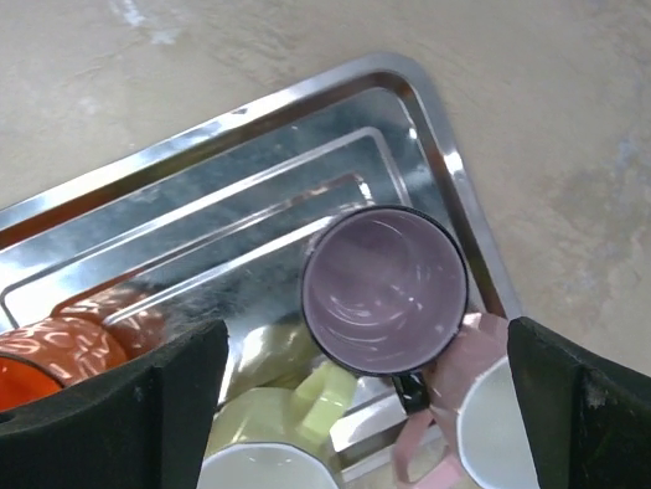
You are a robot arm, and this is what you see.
Operator: From the camera's own point of view, is the tray at <203, 219> toward its right or left?
Robot: left
Operator: Which direction, right or left, would you tug the tray at <203, 219> to get it nearer the middle of the image?
Robot: right
